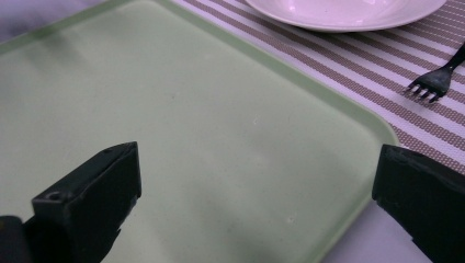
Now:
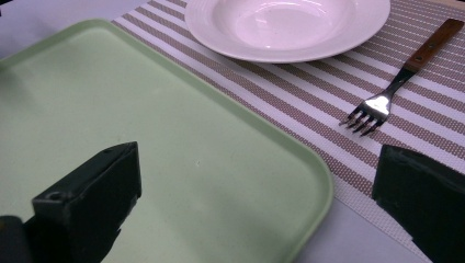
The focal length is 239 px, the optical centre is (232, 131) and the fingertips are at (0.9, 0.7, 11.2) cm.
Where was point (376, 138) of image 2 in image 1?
[436, 110]
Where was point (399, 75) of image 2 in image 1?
[457, 55]
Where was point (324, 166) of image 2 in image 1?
[389, 130]
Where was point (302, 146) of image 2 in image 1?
[364, 109]
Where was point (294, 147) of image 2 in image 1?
[354, 111]
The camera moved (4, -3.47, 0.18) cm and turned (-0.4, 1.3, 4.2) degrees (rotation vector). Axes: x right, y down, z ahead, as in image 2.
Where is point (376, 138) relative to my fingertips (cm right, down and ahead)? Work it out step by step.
Same point in image 1: (436, 110)
Lens distortion: small
With the camera's turn undone = (436, 110) rotated by (0.4, -1.3, -4.2) degrees = (425, 94)
Shift in x = 425 - 376 = 49 px
Pixels from centre = 425 - 232 = 193 px
Depth = (focal length × move right - pixels from centre × move ahead) / shift = (239 × 4 - 193 × 0.18) / 49 = (956 - 34.74) / 49 = 921.26 / 49 = 18.8 cm
Right of the camera ≈ 11.5 cm
Down from the camera ≈ 0.6 cm
Offset = (right, down, depth) - fingertips = (11.5, 0.6, 18.8) - (0.9, 0.7, 11.2) = (10.6, -0.1, 7.6) cm
If I closed now, would that point be between the fingertips? no
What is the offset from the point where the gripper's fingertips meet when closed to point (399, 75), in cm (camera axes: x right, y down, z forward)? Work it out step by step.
Same point in image 1: (457, 55)
Lens distortion: small
With the camera's turn undone = (457, 55) rotated by (0.4, -1.3, -4.2) degrees = (441, 39)
Shift in x = 441 - 399 = 42 px
Pixels from centre = 441 - 232 = 209 px
Depth = (focal length × move right - pixels from centre × move ahead) / shift = (239 × 4 - 209 × 0.18) / 42 = (956 - 37.62) / 42 = 918.38 / 42 = 21.9 cm
Right of the camera ≈ 15.5 cm
Down from the camera ≈ -5.2 cm
Offset = (right, down, depth) - fingertips = (15.5, -5.2, 21.9) - (0.9, 0.7, 11.2) = (14.6, -5.9, 10.7) cm
If I closed now, would that point be between the fingertips? no
